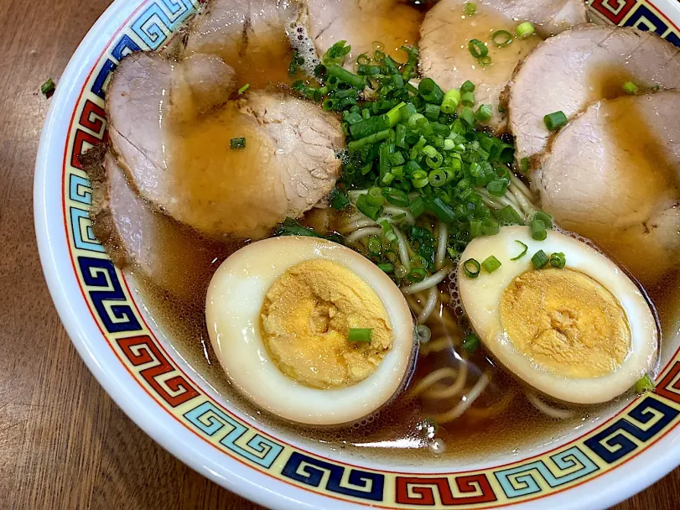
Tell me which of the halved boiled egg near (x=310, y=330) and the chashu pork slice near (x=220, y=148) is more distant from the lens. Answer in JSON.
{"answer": "chashu pork slice"}
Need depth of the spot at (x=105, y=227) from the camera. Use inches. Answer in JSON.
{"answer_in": 6.7}
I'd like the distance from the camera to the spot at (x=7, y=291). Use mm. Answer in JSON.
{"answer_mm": 182}
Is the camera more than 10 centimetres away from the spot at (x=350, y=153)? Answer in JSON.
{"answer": true}
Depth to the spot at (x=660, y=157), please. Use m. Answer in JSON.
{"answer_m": 0.194}
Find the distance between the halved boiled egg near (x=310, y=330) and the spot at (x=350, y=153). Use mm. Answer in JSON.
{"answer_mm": 59}
